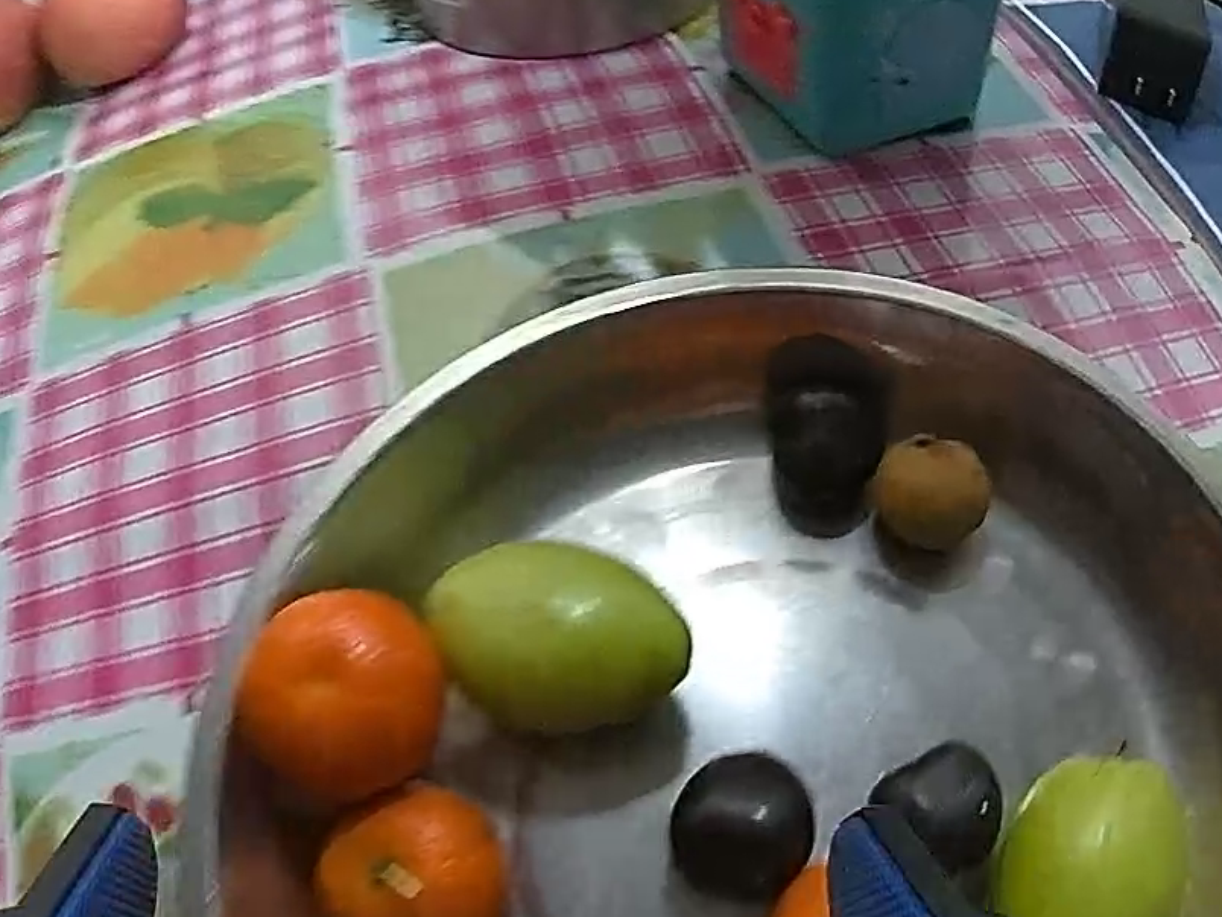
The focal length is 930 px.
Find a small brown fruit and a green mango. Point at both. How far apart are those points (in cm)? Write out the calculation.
Small brown fruit: at (932, 488), depth ≈ 18.1 cm
Green mango: at (561, 640), depth ≈ 16.9 cm
Difference in the image plane ≈ 8.6 cm
Depth difference = 18.1 - 16.9 = 1.2 cm
Total distance = sqrt(difference in the image plane^2 + depth difference^2) = sqrt(8.6^2 + 1.2^2) = 8.7 cm
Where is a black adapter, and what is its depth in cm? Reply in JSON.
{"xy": [1160, 43], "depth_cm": 21.7}
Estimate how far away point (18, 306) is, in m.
0.303
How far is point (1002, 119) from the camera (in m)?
0.253
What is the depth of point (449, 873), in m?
0.162
